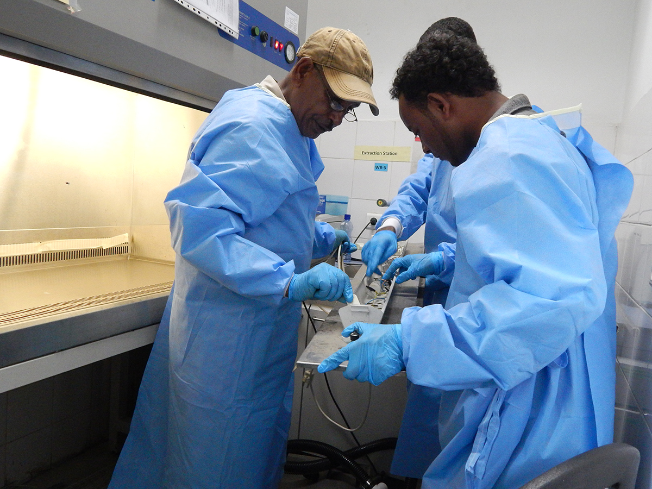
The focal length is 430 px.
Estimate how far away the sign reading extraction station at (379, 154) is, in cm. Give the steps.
Endpoints: (354, 152), (411, 154)
Actual size ≈ 36.8 cm
Apparent size = sqrt((411 - 354)^2 + (154 - 152)^2) = 57 px
Distance = focal length * actual size / apparent size = 430 * 36.8 / 57 = 277.6 cm
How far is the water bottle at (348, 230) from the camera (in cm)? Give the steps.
Endpoints: (346, 214), (345, 262)
Actual size ≈ 32.0 cm
Apparent size = sqrt((346 - 345)^2 + (262 - 214)^2) = 48 px
Distance = focal length * actual size / apparent size = 430 * 32.0 / 48 = 286.7 cm
